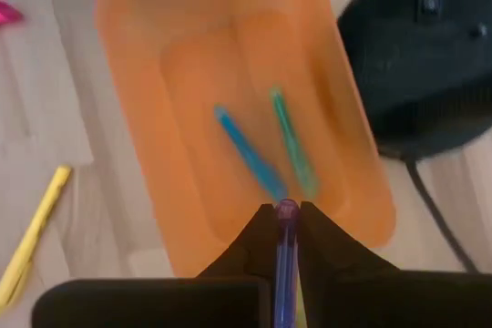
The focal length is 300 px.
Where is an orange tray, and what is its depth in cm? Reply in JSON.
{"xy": [201, 53], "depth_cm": 22.9}
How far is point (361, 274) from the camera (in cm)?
5.8
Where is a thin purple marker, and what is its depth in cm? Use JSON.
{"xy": [287, 208], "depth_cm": 10.3}
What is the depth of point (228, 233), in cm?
23.1
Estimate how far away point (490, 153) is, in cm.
21.8
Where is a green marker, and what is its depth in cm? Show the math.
Location: (301, 165)
Edges: (271, 91), (314, 196)
Size in pixels = √((314 - 271)² + (196 - 91)²) = 113 px
Physical size ≈ 8.6 cm
Depth = focal length × physical size / size in pixels = 300 × 8.6 / 113 = 22.8 cm
